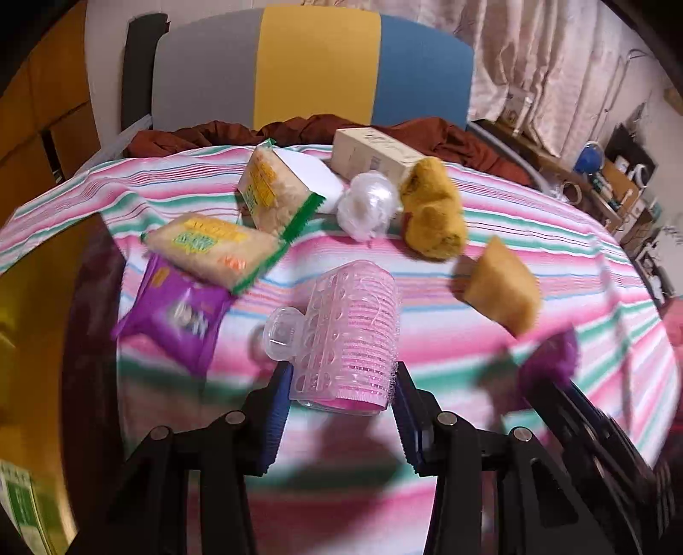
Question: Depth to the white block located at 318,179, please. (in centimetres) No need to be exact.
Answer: Approximately 21 centimeters.

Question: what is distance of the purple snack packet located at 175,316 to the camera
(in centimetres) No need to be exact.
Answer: Approximately 12 centimeters.

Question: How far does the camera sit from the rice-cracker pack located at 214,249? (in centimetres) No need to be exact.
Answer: Approximately 15 centimeters.

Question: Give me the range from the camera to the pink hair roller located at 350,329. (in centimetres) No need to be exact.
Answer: Approximately 10 centimeters.

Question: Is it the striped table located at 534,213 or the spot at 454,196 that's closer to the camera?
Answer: The spot at 454,196.

